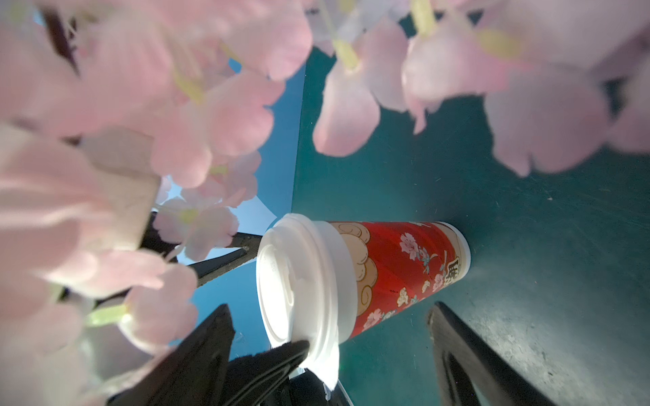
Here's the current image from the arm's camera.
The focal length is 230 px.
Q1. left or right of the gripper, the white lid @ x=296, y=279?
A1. left

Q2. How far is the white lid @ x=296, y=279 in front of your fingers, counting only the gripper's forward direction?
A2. 1.3 inches

